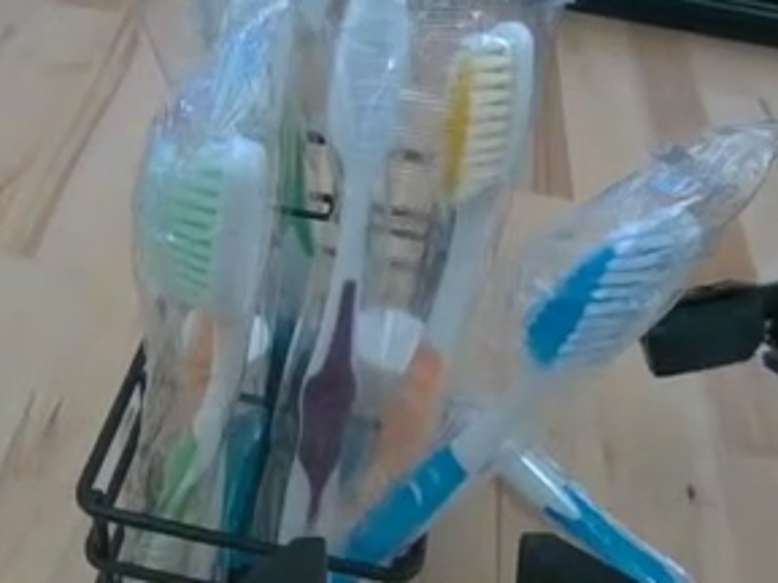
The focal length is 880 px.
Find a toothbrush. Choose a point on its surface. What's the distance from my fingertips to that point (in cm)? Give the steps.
Where the fingertips would meet: pixel (432, 568), depth ~ 11.0 cm
Toothbrush: pixel (493, 74), depth ~ 14.7 cm
Ahead = object depth - fingertip depth = 14.7 - 11.0 = 3.7 cm
Right of the fingertips ~ 1.4 cm
Down from the fingertips ~ -7.7 cm
Distance = sqrt(ahead**2 + right**2 + down**2) = sqrt(3.7**2 + 1.4**2 + (-7.7)**2) = 8.7 cm
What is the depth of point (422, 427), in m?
0.177
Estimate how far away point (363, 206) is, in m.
0.162
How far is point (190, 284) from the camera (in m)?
0.162
